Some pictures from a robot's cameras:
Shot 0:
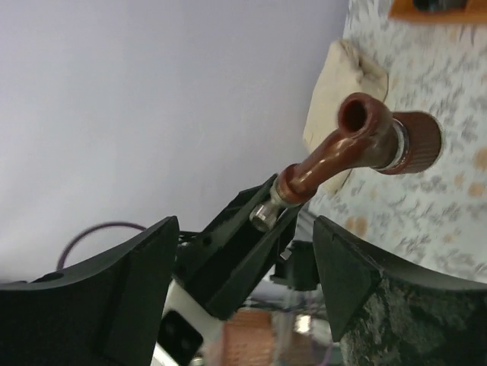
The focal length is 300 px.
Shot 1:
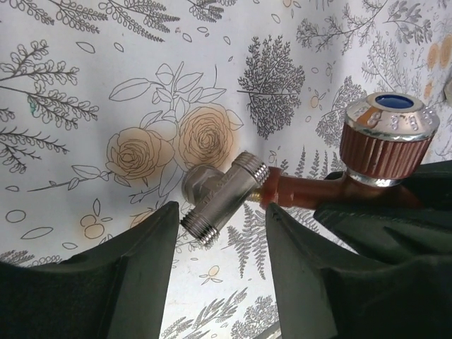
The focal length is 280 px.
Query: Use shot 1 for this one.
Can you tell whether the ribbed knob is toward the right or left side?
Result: Right
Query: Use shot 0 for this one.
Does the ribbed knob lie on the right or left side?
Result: Right
